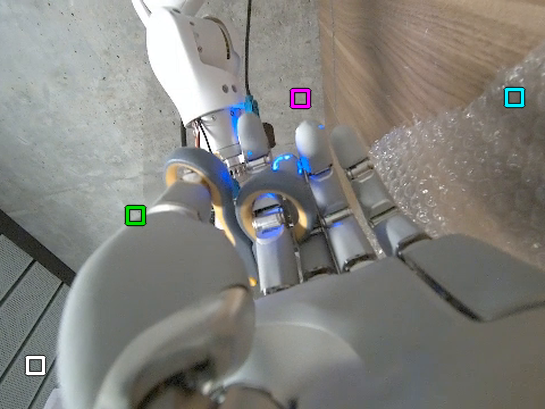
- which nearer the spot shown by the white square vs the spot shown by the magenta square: the spot shown by the magenta square
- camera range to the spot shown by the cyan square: 14.4 centimetres
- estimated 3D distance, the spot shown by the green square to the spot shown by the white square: 82.8 centimetres
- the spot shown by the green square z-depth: 121.6 centimetres
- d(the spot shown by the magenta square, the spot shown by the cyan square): 81.3 centimetres
